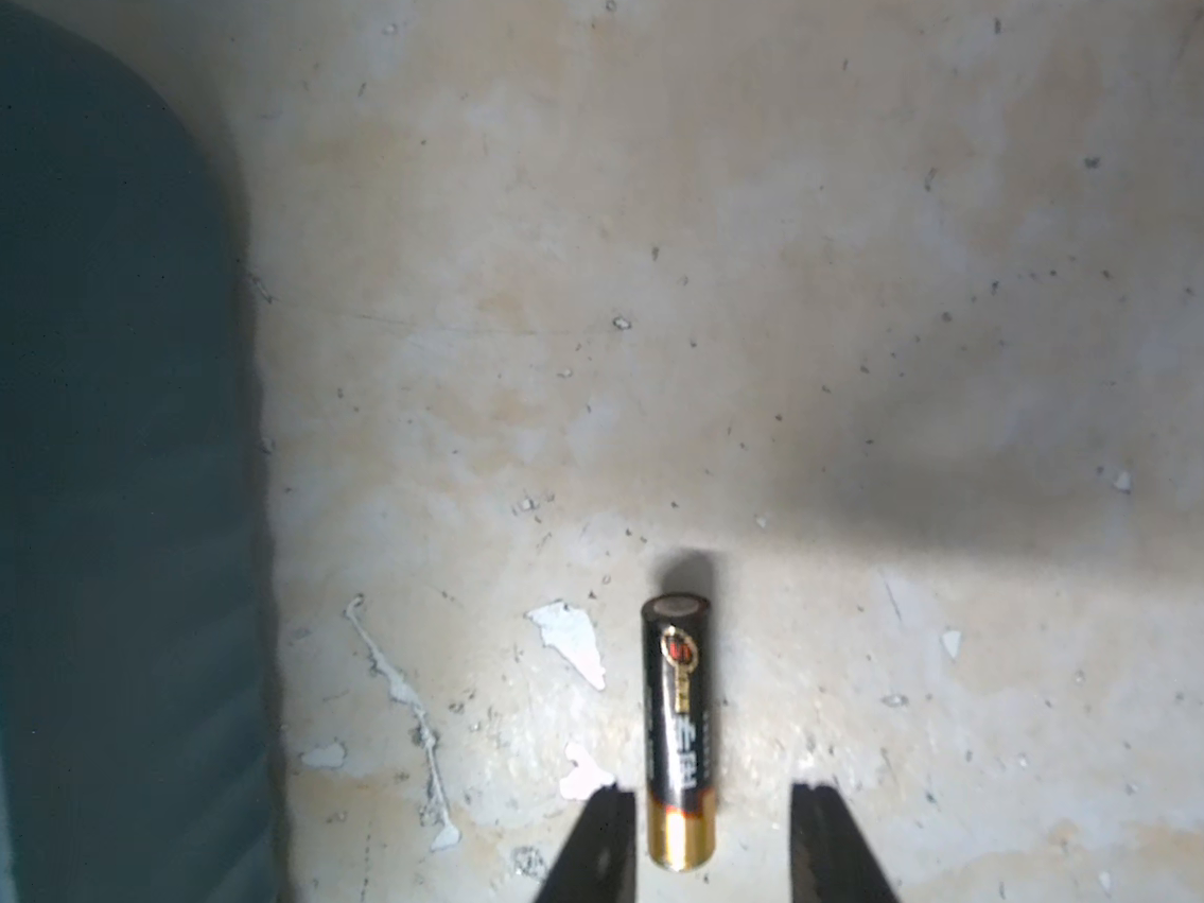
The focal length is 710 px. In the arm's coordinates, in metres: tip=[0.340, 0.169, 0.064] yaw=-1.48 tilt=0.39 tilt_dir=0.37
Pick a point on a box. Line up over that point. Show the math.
Box: at (104, 461)
Where the gripper would land: (731, 666)
Offset right in the image ≈ -0.089 m
Offset up in the image ≈ 0.044 m
Image right, in the arm's axes = (cos(yaw), sin(yaw)) = (cos(-1.48), sin(-1.48)) = (0.091, -0.996)
Image up, in the arm's axes = (-sin(yaw), cos(yaw)) = (0.996, 0.091)
Move = offset right × image right + offset up × image up = -0.089 × (0.091, -0.996) + 0.044 × (0.996, 0.091) = (0.036, 0.093) m
Target = tip + move = (0.340, 0.169) + (0.036, 0.093) = (0.376, 0.262) m
Length of the move = √(0.036² + 0.093²) = 0.100 m
Lined up before the move (within 0.02 m)? 0.100 ≥ 0.02, so no
